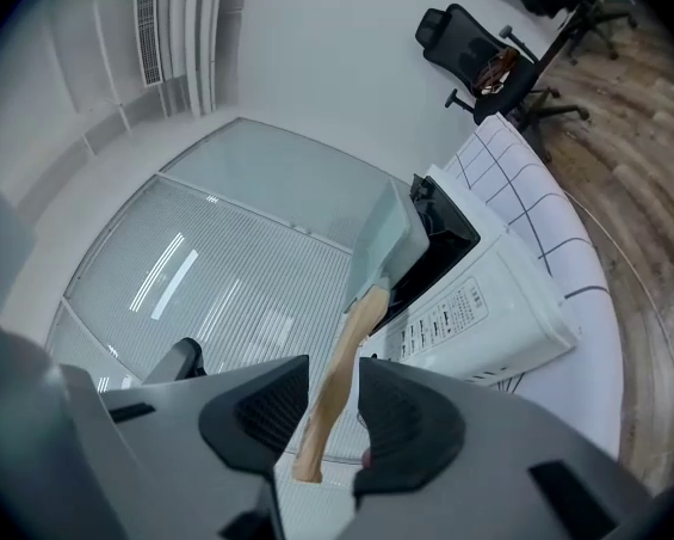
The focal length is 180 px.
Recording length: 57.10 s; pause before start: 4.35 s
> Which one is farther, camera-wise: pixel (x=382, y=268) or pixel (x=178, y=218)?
Pixel (x=178, y=218).
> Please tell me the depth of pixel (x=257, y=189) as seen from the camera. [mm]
Around 1101 millimetres.
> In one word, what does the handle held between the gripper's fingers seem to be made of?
Wood
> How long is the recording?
57.10 s
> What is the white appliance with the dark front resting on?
It is resting on a table with a cloth over it.
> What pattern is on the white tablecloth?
It has a grid of dark lines.
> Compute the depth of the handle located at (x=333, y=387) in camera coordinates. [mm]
Around 119 millimetres.
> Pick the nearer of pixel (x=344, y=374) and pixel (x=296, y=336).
Pixel (x=344, y=374).
